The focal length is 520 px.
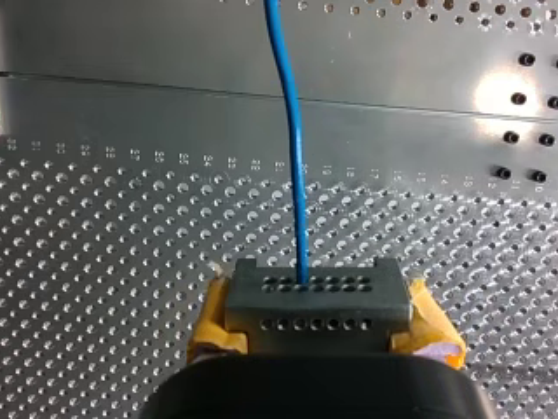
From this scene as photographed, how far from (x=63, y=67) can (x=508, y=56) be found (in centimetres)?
34.8

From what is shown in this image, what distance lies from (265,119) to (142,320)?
0.216 m

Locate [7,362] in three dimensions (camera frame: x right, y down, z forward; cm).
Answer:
(-25.5, 14.4, 50.7)

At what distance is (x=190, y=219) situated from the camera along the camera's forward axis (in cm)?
45.7

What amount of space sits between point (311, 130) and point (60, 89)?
7.94 inches

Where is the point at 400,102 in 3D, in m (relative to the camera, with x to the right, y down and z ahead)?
(0.098, -0.086, 0.421)

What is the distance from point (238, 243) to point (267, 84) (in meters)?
0.137

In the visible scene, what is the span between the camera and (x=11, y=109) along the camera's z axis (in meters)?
0.437

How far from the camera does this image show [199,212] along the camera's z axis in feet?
1.491

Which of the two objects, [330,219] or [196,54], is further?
[330,219]

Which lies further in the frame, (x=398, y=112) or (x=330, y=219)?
(x=330, y=219)

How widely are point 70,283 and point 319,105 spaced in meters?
0.270

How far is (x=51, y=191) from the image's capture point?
1.494 ft

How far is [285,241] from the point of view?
0.459 m

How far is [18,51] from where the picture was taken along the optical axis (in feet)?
1.392

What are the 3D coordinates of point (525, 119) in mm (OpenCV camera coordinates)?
(201, -73, 421)

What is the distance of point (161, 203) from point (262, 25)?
0.551ft

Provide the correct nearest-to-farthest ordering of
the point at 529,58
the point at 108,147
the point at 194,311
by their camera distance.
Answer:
the point at 529,58 → the point at 108,147 → the point at 194,311

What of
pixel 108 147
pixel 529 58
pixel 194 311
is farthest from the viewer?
pixel 194 311

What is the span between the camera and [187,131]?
17.17 inches

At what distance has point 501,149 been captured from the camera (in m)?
0.427

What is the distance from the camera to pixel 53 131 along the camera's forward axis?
1.447 feet

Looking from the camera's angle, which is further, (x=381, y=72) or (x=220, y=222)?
(x=220, y=222)
